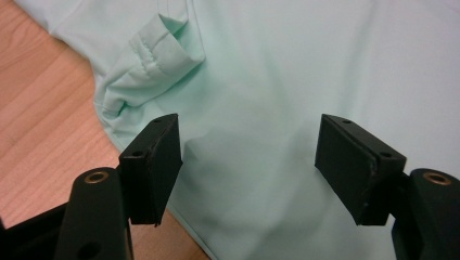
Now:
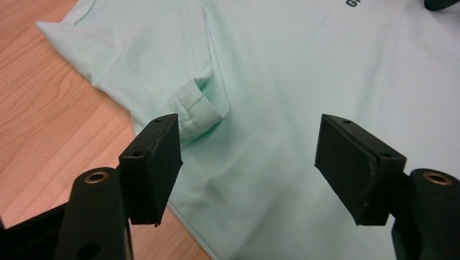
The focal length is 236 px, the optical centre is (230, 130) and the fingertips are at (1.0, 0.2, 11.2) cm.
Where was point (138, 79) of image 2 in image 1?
[102, 27]
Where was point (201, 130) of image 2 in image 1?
[172, 78]
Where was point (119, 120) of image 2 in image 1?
[81, 73]
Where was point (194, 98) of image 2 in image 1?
[158, 34]
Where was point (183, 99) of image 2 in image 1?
[146, 37]
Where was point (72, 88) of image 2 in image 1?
[26, 38]
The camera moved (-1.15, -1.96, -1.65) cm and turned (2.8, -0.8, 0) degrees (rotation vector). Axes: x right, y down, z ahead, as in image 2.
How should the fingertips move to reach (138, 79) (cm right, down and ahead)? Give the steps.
Match in image 1: (102, 27)
Lens distortion: small
With the camera's turn undone = (102, 27) rotated by (-2.8, 0.8, 0) degrees = (109, 41)
Shift in y = 41 - 79 = -38 px
Pixels from centre = 41 - 130 = -89 px
Depth = (focal length * move down - pixels from centre * move ahead) / shift = (236 * (-1.96) - (-89) * (-1.65)) / (-38) = (-462.56 - 146.85) / (-38) = -609.41 / (-38) = 16.0 cm
Right of the camera = (x - centre x) * depth / focal length = (138 - 230) * 16.0 / 236 = -6.2 cm
Down from the camera = (y - centre y) * depth / focal length = (79 - 130) * 16.0 / 236 = -3.5 cm
From the fingertips = (right, down, depth) - fingertips = (-6.2, -3.5, 16.0) - (1.0, 0.2, 11.2) = (-7.2, -3.7, 4.8) cm
Between the fingers? no
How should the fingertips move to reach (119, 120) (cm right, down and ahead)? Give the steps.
Match in image 1: (81, 73)
Lens distortion: small
With the camera's turn undone = (81, 73) rotated by (-2.8, 0.8, 0) degrees = (87, 86)
Shift in y = 86 - 120 = -34 px
Pixels from centre = 86 - 130 = -44 px
Depth = (focal length * move down - pixels from centre * move ahead) / shift = (236 * (-1.96) - (-44) * (-1.65)) / (-34) = (-462.56 - 72.6) / (-34) = -535.16 / (-34) = 15.7 cm
Right of the camera = (x - centre x) * depth / focal length = (119 - 230) * 15.7 / 236 = -7.4 cm
Down from the camera = (y - centre y) * depth / focal length = (120 - 130) * 15.7 / 236 = -0.7 cm
From the fingertips = (right, down, depth) - fingertips = (-7.4, -0.7, 15.7) - (1.0, 0.2, 11.2) = (-8.4, -0.9, 4.5) cm
Between the fingers? no
